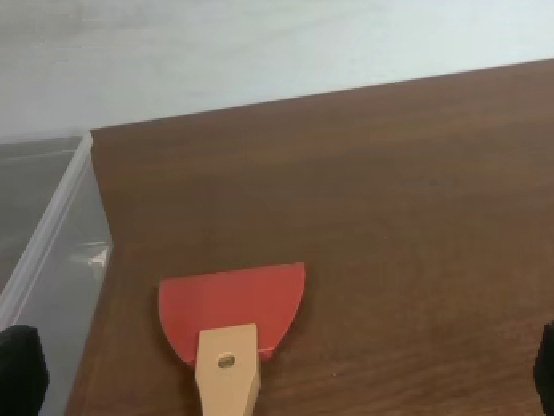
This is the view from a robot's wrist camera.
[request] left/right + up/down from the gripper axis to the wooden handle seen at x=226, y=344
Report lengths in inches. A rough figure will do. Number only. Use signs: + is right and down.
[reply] (-2, 6)
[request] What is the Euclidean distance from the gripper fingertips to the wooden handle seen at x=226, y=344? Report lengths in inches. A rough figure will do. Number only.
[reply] 9
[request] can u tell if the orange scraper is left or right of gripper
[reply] left
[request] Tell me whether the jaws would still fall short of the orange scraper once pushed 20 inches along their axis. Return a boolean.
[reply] False
